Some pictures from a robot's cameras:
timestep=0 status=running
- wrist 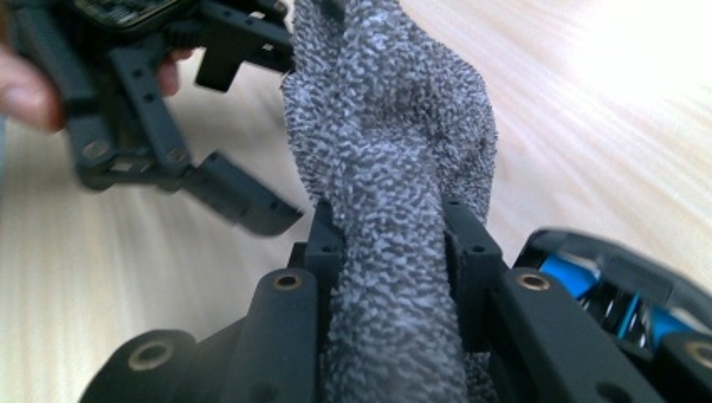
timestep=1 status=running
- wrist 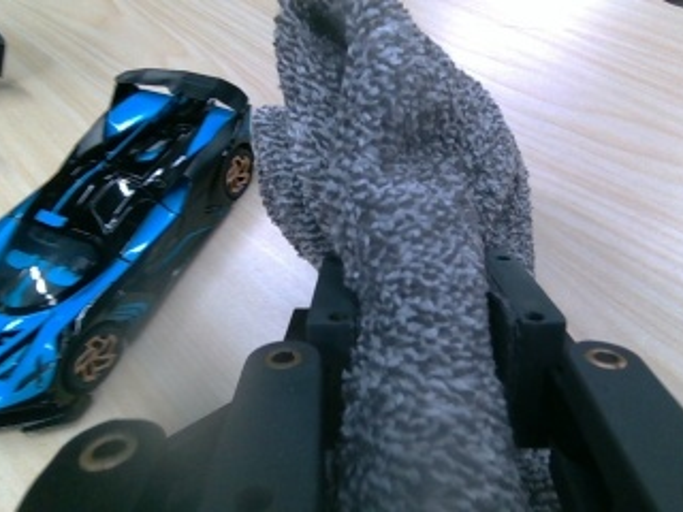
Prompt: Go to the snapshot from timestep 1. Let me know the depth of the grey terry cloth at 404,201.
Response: Approximately 8.4 centimetres.

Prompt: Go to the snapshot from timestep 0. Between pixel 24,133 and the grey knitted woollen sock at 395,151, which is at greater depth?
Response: Pixel 24,133.

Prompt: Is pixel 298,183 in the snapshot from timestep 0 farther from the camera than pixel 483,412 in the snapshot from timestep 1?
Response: Yes.

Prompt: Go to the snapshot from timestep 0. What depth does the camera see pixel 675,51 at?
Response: Approximately 22.4 centimetres.

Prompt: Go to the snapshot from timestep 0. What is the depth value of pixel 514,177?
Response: Approximately 18.1 centimetres.

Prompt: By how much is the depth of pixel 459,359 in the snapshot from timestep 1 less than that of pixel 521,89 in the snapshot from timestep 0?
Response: 14.6 centimetres.

